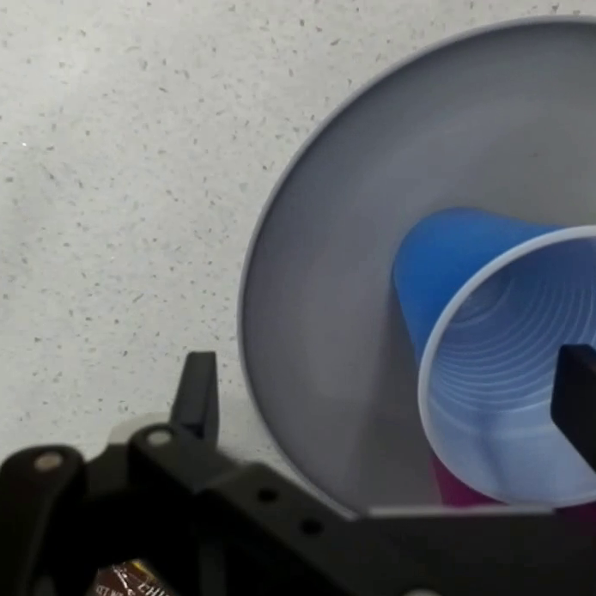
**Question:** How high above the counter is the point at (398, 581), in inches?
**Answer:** 9.1 in

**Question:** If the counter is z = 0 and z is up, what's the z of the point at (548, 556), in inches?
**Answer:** 8.6 in

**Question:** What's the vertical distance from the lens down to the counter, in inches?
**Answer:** 11.2 in

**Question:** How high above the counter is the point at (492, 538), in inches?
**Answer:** 8.5 in

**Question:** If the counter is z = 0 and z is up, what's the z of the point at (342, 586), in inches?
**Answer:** 9.1 in

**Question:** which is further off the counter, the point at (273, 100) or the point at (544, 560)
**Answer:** the point at (544, 560)

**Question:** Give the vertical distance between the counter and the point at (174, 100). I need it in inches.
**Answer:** 0.0 in

